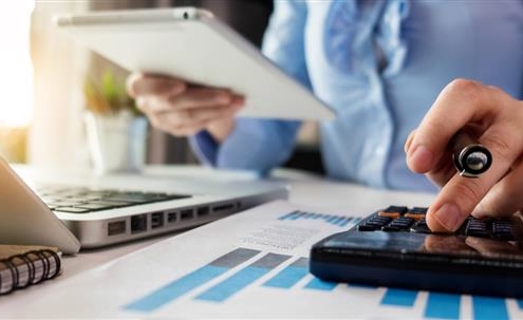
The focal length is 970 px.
1. What's the overall length of the tablet computer near (x=194, y=56), in centimetres? Format: JSON
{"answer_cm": 26.3}
2. depth of the tablet computer near (x=194, y=56)
I need it in centimetres. Format: JSON
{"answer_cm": 84.9}
